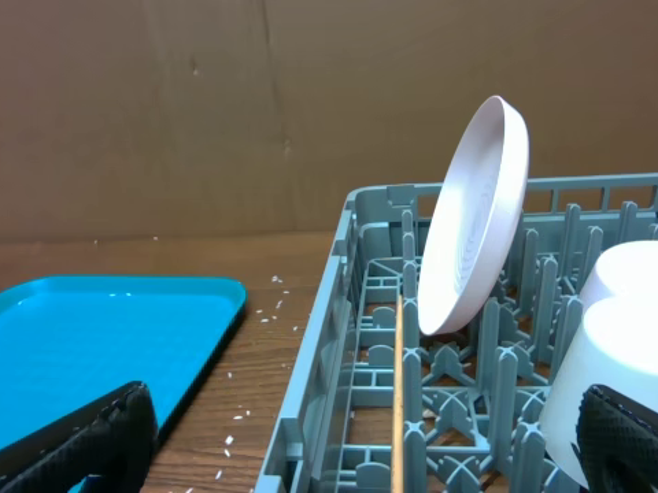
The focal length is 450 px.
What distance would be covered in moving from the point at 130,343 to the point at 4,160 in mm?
420

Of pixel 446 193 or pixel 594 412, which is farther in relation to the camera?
pixel 446 193

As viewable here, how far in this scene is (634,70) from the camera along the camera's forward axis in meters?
0.489

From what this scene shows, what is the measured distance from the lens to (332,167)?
60.1 cm

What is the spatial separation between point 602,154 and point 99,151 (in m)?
0.675

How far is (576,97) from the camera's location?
1.683 ft

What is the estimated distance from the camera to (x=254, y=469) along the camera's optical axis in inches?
11.79

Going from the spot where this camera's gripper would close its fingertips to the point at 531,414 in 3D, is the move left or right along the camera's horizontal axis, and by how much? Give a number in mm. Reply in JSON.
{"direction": "right", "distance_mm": 121}

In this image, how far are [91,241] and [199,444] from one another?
1.587ft

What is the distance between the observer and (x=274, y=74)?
559 mm

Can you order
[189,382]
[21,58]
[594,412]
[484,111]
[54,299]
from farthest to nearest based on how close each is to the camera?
[21,58] > [54,299] > [189,382] > [484,111] > [594,412]

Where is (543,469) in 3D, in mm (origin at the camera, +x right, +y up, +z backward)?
(121, -126, -241)

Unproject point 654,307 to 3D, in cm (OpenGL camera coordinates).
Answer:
(16.8, -3.2, -21.5)

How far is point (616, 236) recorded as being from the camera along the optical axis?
0.447m

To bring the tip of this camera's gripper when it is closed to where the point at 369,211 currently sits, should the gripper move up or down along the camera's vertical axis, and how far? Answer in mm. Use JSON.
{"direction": "up", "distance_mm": 72}

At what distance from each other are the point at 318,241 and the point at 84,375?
31.3 centimetres

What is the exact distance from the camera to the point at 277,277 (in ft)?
1.760

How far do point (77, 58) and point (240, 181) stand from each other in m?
0.252

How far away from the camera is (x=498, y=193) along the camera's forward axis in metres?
0.247

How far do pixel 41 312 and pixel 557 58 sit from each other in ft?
2.147

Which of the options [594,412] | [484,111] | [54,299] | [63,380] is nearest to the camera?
[594,412]

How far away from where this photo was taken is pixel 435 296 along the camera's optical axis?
370mm

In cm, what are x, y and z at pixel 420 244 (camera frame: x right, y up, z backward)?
(10.2, 0.2, -49.0)

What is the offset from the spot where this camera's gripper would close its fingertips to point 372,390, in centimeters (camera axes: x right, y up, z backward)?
(2.5, -7.2, -23.1)

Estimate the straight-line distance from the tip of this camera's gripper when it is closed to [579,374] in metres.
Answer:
0.168

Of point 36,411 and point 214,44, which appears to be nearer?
point 36,411

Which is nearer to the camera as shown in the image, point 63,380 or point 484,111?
point 484,111
